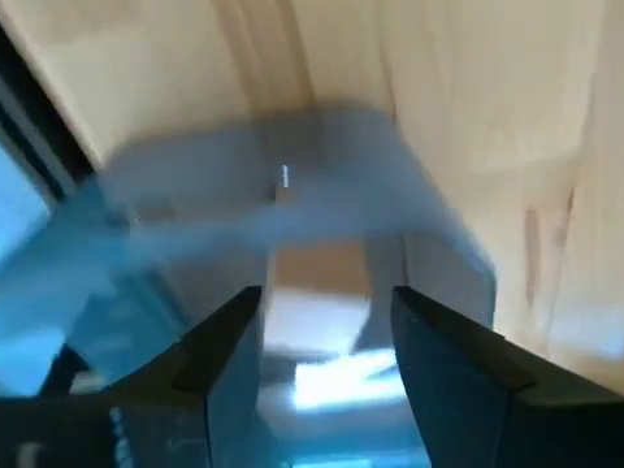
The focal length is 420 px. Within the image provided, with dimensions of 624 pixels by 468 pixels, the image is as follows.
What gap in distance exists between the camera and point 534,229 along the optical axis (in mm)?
188

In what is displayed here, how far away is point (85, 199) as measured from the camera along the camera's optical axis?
0.17 meters

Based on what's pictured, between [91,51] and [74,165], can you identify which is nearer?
[91,51]

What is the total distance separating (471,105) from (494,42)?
0.072 ft

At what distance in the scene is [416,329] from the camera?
9.3 cm

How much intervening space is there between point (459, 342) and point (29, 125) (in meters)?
0.17

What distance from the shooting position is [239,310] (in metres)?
0.09

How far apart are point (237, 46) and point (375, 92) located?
1.96 inches

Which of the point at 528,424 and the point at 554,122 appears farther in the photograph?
the point at 554,122

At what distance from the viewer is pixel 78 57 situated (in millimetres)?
141

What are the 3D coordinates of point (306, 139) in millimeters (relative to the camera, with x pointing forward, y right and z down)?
(159, -2, -36)

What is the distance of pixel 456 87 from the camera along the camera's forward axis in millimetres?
146

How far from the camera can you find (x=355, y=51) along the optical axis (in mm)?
138

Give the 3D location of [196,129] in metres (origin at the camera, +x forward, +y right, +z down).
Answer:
(0.158, -0.044, -0.040)

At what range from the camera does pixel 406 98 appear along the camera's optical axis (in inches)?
5.85

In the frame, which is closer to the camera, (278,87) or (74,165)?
(278,87)

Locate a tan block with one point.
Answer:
(320, 302)

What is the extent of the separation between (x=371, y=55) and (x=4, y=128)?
139mm
